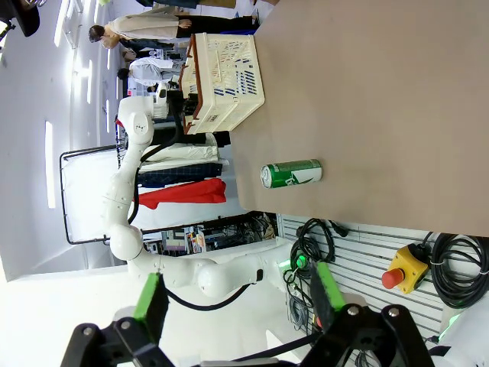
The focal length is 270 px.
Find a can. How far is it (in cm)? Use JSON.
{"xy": [287, 173], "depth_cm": 56.7}
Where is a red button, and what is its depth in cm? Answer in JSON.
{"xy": [393, 277], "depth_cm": 47.5}
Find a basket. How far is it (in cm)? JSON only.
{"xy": [219, 72], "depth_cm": 77.4}
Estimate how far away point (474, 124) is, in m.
0.250
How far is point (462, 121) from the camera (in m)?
0.267
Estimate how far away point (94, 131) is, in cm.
538.2
